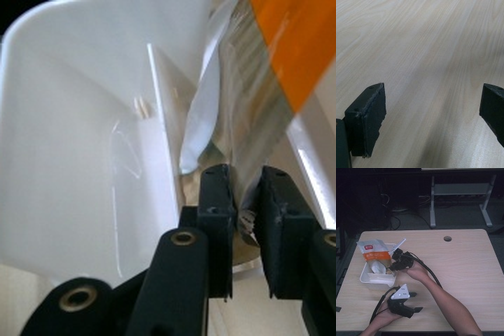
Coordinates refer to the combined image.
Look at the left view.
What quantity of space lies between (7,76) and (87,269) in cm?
9.7

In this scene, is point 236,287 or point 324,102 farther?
point 324,102

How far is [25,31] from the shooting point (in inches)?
6.26

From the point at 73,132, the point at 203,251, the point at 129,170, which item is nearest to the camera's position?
the point at 203,251

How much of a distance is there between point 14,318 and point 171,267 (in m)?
0.17

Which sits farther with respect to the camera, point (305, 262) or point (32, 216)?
point (32, 216)

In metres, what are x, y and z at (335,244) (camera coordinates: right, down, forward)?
(0.037, 0.017, 0.062)

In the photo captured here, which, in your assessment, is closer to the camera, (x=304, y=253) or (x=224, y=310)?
(x=304, y=253)

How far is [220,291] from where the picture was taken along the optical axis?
0.08 m

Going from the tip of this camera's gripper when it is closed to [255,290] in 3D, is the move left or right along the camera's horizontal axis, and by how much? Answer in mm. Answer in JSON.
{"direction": "right", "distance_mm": 23}

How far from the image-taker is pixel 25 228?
0.13 m

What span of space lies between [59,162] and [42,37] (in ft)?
0.21

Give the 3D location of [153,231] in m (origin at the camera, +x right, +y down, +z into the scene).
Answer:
(-0.008, 0.039, 0.191)

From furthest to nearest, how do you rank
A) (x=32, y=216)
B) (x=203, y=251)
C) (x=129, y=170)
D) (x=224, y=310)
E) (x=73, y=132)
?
(x=129, y=170), (x=73, y=132), (x=224, y=310), (x=32, y=216), (x=203, y=251)

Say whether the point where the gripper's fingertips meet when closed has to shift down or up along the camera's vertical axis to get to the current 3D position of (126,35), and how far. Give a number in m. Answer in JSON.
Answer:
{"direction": "up", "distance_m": 0.081}

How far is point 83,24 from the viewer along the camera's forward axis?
6.61 inches

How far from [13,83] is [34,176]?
0.04m

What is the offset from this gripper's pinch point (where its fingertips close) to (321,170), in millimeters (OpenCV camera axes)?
(72, -5, 72)

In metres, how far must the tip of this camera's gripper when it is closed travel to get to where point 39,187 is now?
0.09

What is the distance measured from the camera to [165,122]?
16.2 cm

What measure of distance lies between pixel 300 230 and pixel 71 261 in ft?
0.37

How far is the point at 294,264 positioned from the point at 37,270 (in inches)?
3.92

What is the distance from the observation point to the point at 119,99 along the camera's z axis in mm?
220

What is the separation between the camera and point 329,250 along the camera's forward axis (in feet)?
0.20

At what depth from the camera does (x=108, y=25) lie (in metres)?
0.17

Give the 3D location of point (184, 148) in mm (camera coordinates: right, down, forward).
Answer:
(9, -9, 152)

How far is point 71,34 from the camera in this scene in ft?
0.56
